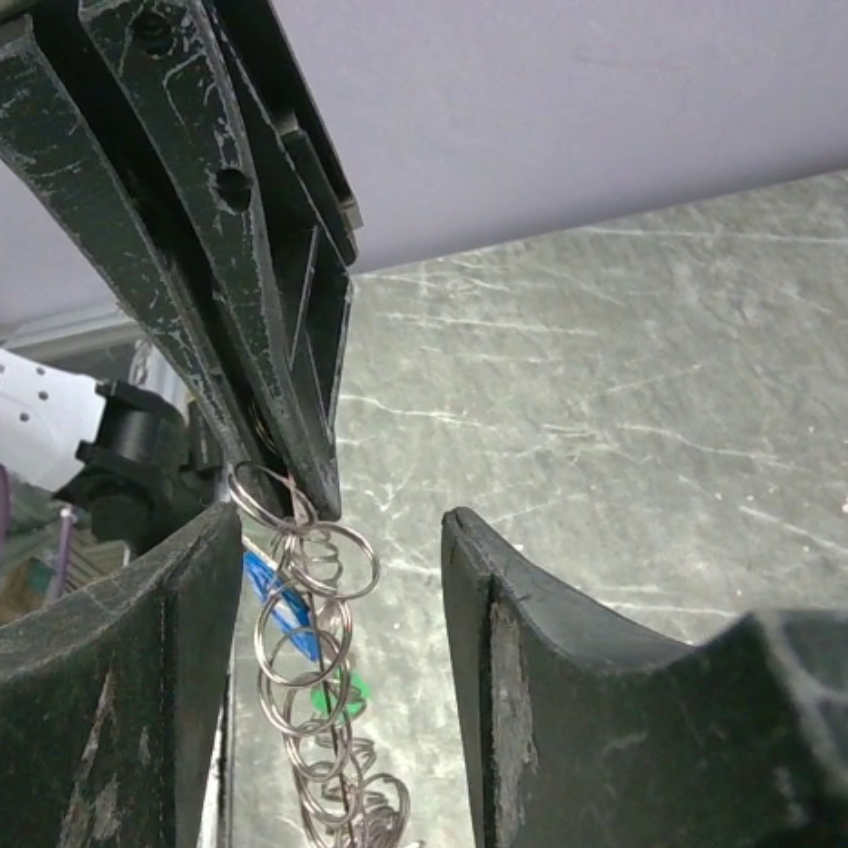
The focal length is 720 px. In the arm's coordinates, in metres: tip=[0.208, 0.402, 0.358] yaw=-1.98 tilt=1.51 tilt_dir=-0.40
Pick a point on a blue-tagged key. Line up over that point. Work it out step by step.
Blue-tagged key: pixel (293, 616)
Going straight down, the gripper lands at: (487, 789)
Offset right in the image ≈ -0.020 m
Offset up in the image ≈ -0.013 m (as if seen from straight overhead; perspective puts the point's pixel above the landing spot)
Image right, in the arm's axes = (cos(yaw), sin(yaw)) = (cos(-1.98), sin(-1.98)) = (-0.398, -0.917)
Image up, in the arm's axes = (-sin(yaw), cos(yaw)) = (0.917, -0.398)
Move = offset right · image right + offset up · image up = -0.020 · (-0.398, -0.917) + (-0.013) · (0.917, -0.398) = (-0.004, 0.024) m
New position = tip + move = (0.208, 0.402) + (-0.004, 0.024) = (0.204, 0.426) m
Length of the move = √((-0.004)² + 0.024²) = 0.024 m
Already lined up (within 0.02 m)? 0.024 ≥ 0.02, so no
